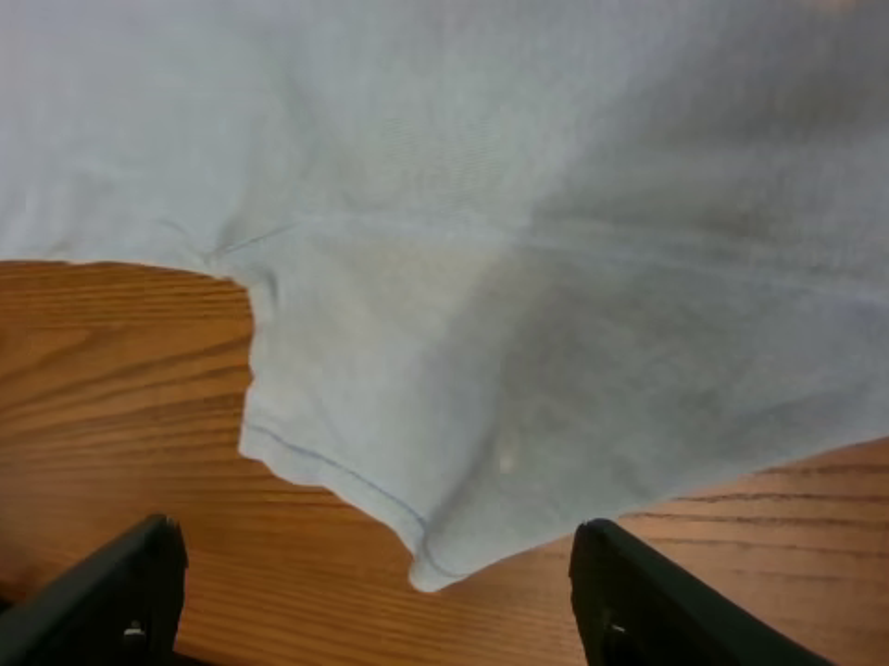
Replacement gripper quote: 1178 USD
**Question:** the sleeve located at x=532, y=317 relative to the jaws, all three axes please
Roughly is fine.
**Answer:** right 46 mm; up 0 mm; forward 93 mm

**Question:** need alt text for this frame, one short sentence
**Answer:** Light grey cloth lying on a wooden surface, seen from above between two black gripper tips.

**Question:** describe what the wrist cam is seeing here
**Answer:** A pale grey piece of fabric, which looks like a garment with a short sleeve, is spread over a brown wood-grain surface. Two dark gripper fingertips show at the bottom edge of the frame. A soft shadow falls across the right part of the cloth.

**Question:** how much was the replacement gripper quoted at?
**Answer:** 1178 USD

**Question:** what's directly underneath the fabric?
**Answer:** a brown wood-grain surface

